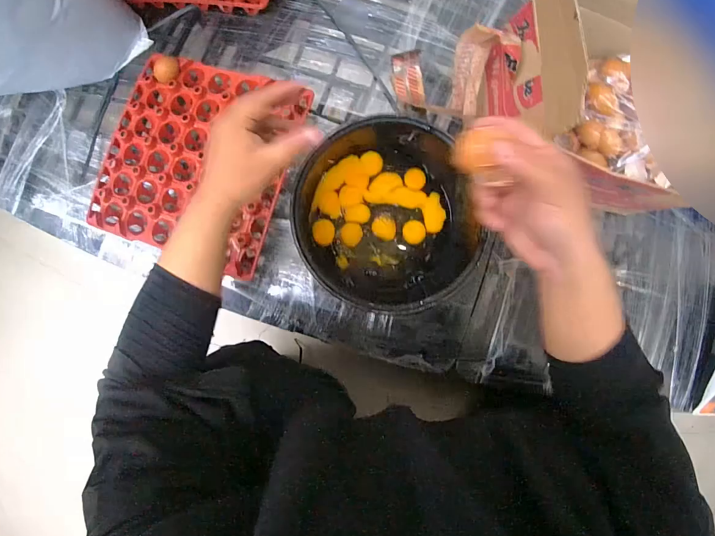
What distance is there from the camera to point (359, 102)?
545 mm

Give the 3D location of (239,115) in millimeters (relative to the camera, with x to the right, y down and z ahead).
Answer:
(-97, -123, 279)

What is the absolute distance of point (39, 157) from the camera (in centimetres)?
48.2

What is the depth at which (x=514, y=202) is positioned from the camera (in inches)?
9.62

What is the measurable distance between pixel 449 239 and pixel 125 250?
498 millimetres

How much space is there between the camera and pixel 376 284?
0.527 m

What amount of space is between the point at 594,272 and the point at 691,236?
2.468 ft

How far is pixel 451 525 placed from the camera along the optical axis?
313 millimetres

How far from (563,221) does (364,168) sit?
0.358m

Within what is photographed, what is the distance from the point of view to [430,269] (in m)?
0.530

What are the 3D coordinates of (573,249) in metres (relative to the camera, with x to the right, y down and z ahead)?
(0.142, -0.010, 0.217)

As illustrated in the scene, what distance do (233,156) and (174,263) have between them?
101 millimetres

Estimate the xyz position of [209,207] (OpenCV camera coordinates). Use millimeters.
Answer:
(-119, -48, 284)

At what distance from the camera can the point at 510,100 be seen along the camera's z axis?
15.23 inches

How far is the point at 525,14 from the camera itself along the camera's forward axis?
33.5cm

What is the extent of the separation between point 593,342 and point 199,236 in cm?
32.3

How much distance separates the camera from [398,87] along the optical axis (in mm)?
540
